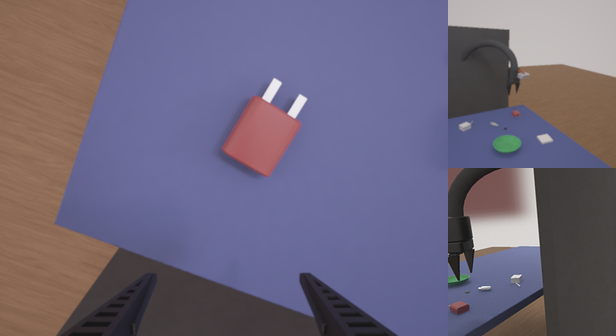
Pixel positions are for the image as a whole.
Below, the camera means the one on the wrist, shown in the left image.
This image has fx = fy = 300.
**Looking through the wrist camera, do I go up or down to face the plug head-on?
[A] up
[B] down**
A

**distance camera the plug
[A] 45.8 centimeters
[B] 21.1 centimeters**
B

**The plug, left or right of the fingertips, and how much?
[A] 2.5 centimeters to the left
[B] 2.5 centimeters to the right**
B

